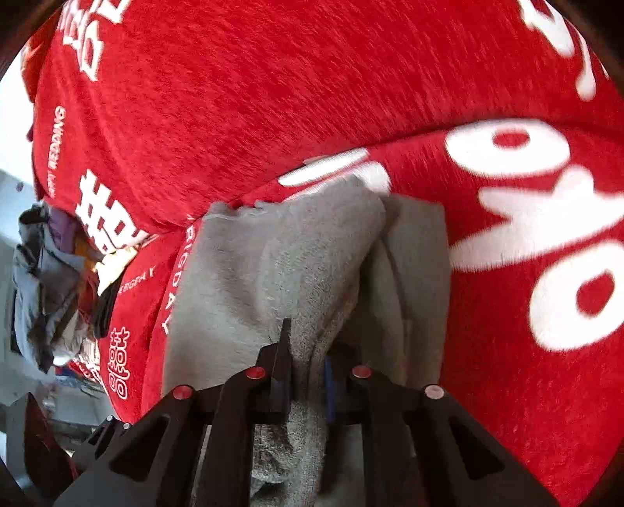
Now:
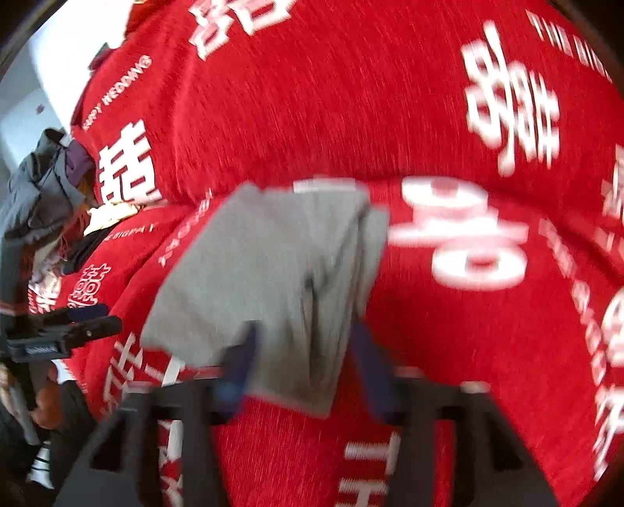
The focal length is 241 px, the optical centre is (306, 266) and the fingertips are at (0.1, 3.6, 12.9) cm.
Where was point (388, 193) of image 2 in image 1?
[426, 159]
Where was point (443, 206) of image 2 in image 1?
[515, 165]
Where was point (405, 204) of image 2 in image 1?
[458, 173]
